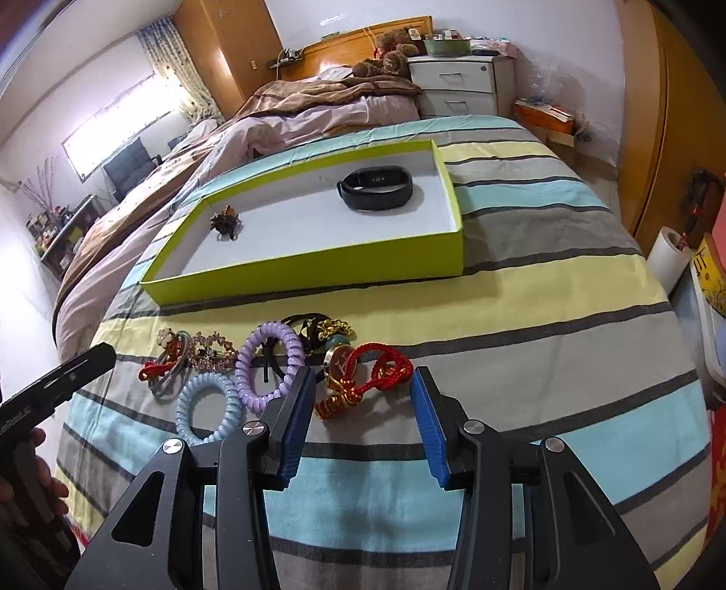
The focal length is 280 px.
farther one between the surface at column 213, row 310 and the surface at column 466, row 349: The surface at column 213, row 310
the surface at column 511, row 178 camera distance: 0.210 metres
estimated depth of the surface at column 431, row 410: 0.087 metres
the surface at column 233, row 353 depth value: 0.160 metres
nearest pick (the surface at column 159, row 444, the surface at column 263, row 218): The surface at column 159, row 444
